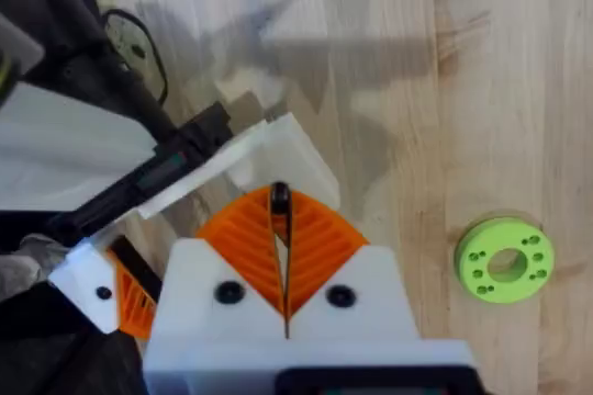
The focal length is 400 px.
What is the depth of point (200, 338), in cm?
11.9
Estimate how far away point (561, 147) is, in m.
0.370
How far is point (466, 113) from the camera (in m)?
0.365
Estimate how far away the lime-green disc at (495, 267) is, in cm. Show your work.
True span ~ 8.6 cm
Edge pixels: (471, 292), (536, 227)
Span in pixels = sqrt((536 - 471)**2 + (292 - 227)**2) = 92 px
Distance = focal length * true span / span in pixels = 400 * 8.6 / 92 = 37.4 cm
